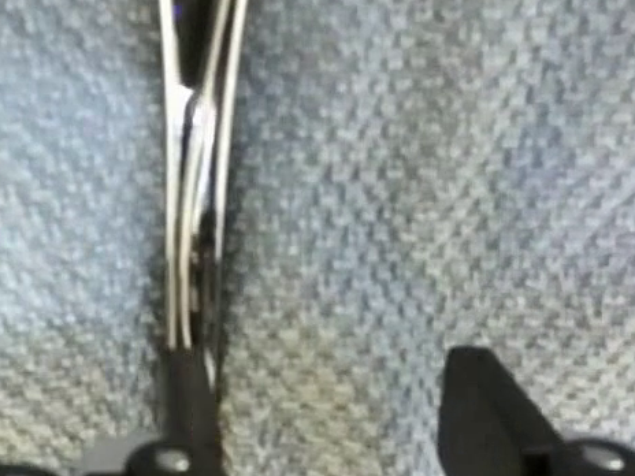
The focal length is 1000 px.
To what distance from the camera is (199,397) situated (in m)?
0.144

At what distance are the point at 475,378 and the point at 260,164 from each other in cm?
5.1

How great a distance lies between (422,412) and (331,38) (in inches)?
2.78

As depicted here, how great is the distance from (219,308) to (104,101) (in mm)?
41

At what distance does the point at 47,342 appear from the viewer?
172mm

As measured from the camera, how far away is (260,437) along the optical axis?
185 mm

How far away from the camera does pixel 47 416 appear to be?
17.5 cm

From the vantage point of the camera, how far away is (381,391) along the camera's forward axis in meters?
0.189

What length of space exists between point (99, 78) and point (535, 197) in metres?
0.080

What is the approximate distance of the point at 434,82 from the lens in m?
0.179

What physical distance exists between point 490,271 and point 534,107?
0.097 ft

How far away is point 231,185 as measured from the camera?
0.174m

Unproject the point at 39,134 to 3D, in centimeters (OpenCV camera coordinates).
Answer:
(-4.6, -1.7, 16.4)

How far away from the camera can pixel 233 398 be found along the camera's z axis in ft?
0.599

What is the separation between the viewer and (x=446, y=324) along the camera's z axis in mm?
189

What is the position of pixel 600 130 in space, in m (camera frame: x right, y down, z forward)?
(0.048, -0.018, 0.188)

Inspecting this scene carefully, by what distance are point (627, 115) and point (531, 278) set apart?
3.2 cm

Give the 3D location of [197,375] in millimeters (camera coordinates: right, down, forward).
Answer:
(-18, 21, 151)
